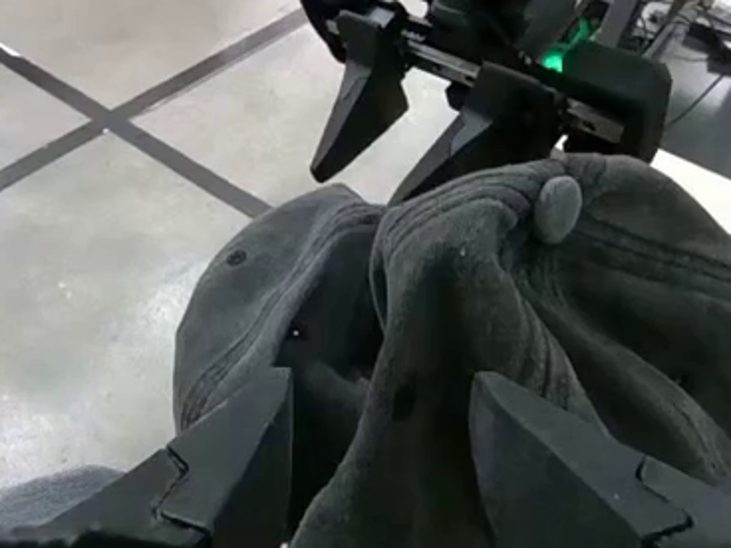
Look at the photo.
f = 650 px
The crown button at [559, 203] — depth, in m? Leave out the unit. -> 0.16
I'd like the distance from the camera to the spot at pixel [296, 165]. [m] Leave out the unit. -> 1.96
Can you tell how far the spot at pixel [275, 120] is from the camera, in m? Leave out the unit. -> 2.10
